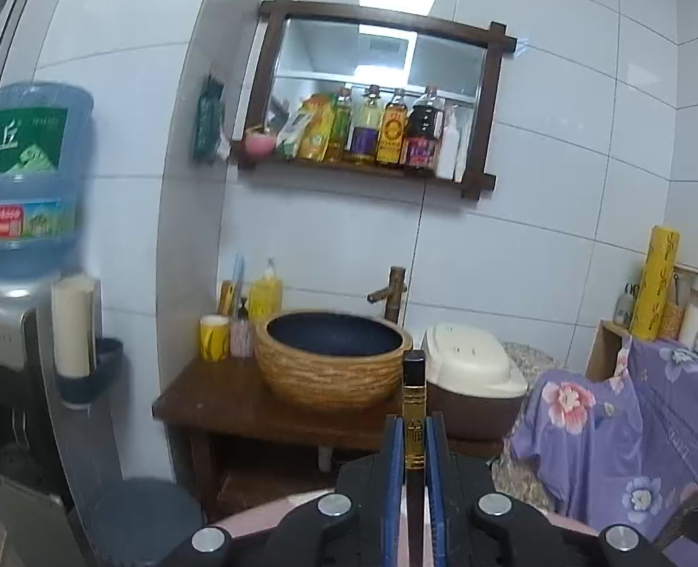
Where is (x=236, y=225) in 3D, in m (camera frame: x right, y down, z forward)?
(-0.341, -0.178, 1.197)

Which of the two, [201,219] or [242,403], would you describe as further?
[201,219]

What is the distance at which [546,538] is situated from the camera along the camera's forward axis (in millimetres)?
59

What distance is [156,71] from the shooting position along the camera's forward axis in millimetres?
734

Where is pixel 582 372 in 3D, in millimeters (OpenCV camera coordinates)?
(829, 310, 1265)

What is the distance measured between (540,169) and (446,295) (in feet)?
1.634

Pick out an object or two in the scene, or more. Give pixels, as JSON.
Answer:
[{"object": "dark chopstick", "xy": [414, 400]}]

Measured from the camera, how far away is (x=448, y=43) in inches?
42.30

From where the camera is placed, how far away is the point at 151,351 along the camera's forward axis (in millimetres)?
853

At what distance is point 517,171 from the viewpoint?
3.748 feet

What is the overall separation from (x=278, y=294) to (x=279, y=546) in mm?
1136

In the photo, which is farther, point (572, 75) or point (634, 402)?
point (572, 75)

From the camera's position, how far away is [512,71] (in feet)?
3.541

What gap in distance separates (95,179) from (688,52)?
190.5cm

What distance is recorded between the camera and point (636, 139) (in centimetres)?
109.3

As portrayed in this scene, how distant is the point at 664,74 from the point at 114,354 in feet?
6.232

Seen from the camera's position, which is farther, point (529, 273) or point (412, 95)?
point (529, 273)

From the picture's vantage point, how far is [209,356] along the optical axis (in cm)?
107.9
